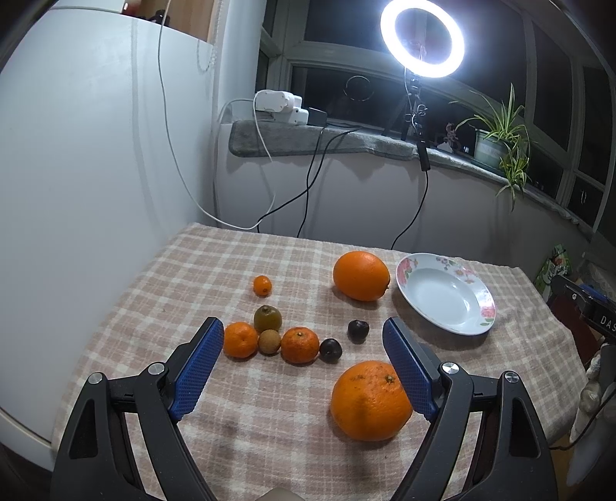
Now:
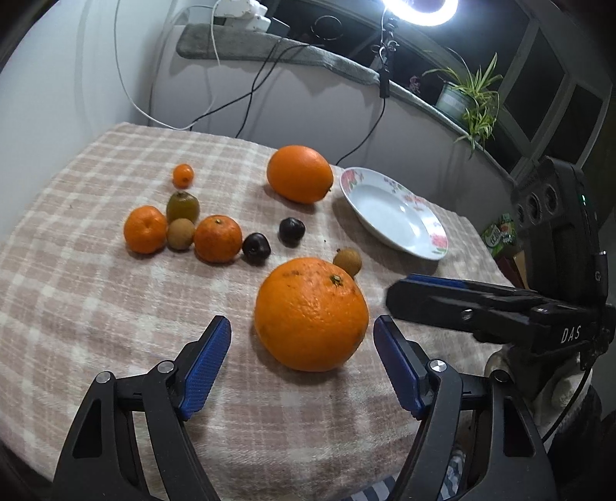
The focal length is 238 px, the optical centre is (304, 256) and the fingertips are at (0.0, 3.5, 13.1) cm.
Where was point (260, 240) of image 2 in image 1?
[333, 344]
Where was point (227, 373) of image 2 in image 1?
[309, 444]
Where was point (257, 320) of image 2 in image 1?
[333, 407]
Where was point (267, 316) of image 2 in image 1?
[340, 408]
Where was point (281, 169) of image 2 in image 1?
[345, 276]
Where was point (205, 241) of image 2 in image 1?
[290, 350]
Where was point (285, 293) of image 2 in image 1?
[352, 393]
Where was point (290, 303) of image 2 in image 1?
[356, 400]
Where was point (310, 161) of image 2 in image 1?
[368, 267]
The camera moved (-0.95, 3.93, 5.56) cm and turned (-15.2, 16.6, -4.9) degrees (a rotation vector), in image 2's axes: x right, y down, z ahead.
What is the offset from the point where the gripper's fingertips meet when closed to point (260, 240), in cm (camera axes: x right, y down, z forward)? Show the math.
Match in image 1: (333, 344)
Lens distortion: too large to triangulate
Depth ≈ 18.9 cm
Right of the camera = (x - centre x) × depth / focal length = (260 - 304) × 18.9 / 238 = -3.5 cm
Down from the camera = (y - centre y) × depth / focal length = (240 - 256) × 18.9 / 238 = -1.3 cm
Offset = (right, down, depth) - fingertips = (-3.5, -1.3, 18.9) - (0.0, 3.5, 13.1) = (-3.5, -4.8, 5.8) cm
Between the fingers? no
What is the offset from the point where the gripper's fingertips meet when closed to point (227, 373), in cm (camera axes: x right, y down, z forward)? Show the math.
Match in image 1: (309, 444)
Lens distortion: too large to triangulate
Depth ≈ 12.8 cm
Right of the camera ≈ -4.7 cm
Down from the camera ≈ 7.2 cm
Offset = (right, down, depth) - fingertips = (-4.7, 7.2, 12.8) - (0.0, 3.5, 13.1) = (-4.7, 3.7, -0.3) cm
Between the fingers? no
